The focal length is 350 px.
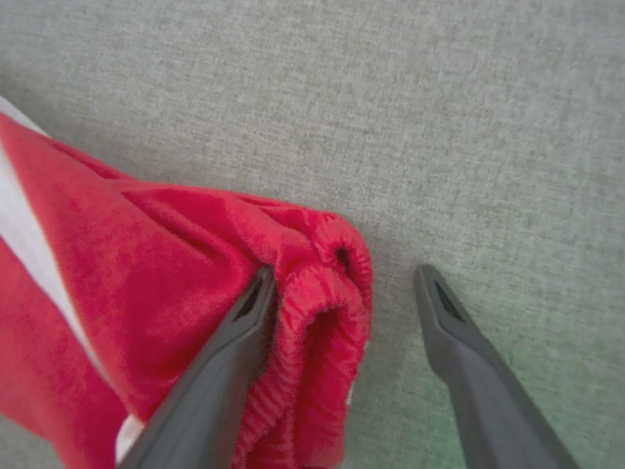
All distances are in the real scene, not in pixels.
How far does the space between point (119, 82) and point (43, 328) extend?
0.08 metres

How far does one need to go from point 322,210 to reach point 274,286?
26 mm

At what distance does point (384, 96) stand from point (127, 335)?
9.5 centimetres

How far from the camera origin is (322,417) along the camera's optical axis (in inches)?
3.58

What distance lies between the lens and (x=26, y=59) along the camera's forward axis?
0.13 meters

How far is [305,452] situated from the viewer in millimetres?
94

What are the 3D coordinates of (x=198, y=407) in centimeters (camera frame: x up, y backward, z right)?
(-3.1, -6.5, -2.1)

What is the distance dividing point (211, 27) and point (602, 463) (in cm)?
17.2

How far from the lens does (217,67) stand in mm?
114

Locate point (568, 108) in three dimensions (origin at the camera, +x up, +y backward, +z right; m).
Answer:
(0.037, -0.091, 0.074)

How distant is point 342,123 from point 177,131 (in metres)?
0.05

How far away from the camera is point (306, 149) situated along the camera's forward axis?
0.10 meters

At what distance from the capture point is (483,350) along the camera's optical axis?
2.74 inches

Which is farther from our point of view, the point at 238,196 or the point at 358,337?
the point at 238,196

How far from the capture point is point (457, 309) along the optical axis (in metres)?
0.08

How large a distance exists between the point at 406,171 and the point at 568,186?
45mm

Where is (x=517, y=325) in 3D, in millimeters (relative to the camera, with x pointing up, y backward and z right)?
(-25, -88, 56)

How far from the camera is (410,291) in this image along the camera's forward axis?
0.312 ft

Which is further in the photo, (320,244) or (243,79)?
(243,79)

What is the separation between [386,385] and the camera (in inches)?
3.74
